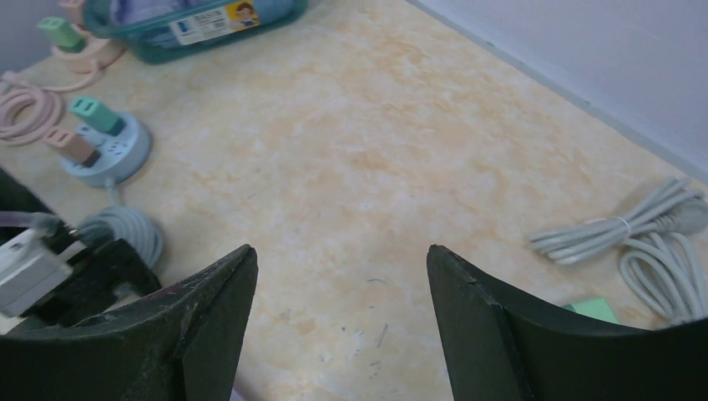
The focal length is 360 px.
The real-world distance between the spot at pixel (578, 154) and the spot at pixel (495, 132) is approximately 0.10 m.
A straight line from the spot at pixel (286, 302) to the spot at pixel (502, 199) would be 0.26 m long.
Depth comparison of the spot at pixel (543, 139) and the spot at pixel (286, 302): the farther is the spot at pixel (543, 139).
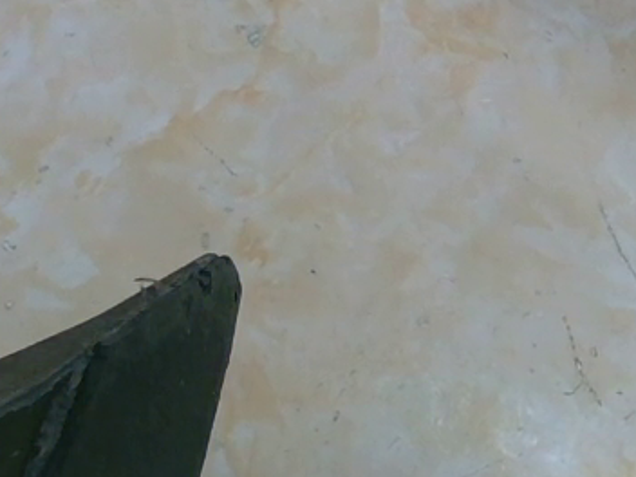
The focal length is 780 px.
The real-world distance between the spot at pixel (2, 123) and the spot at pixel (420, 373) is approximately 0.16 m.
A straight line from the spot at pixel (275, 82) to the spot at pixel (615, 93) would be 0.14 m long.
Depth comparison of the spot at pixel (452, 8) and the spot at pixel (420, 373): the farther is the spot at pixel (452, 8).
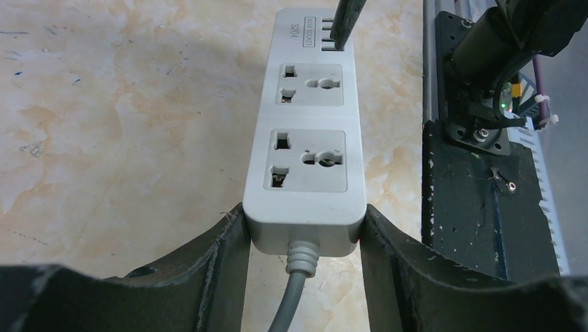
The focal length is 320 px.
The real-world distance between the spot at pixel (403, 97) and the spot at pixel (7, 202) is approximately 0.31 m.
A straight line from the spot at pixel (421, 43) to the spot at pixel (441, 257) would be 0.34 m long.
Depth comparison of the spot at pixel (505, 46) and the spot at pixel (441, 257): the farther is the spot at pixel (505, 46).
